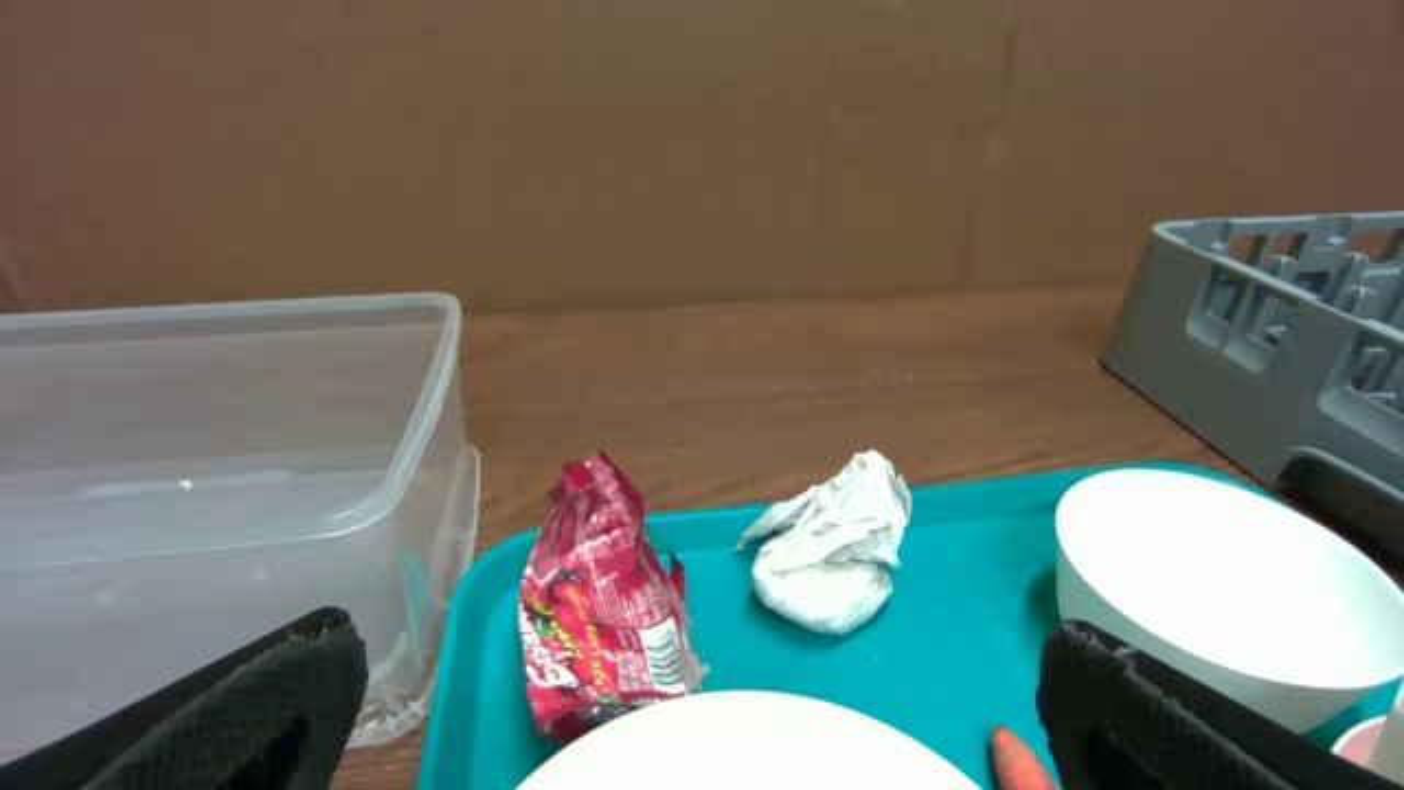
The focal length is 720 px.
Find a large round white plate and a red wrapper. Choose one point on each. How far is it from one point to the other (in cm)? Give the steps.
Large round white plate: pixel (725, 738), depth ≈ 24.3 cm
Red wrapper: pixel (610, 661), depth ≈ 26.4 cm
Offset across the image ≈ 4.6 cm
Depth offset = 26.4 − 24.3 = 2.1 cm
Distance = √(offset across the image² + depth offset²) = √(4.6² + 2.1²) = 5.1 cm
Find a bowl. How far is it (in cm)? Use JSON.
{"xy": [1207, 573], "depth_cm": 30.8}
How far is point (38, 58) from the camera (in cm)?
48.4
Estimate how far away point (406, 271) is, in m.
0.581
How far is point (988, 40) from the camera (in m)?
0.550
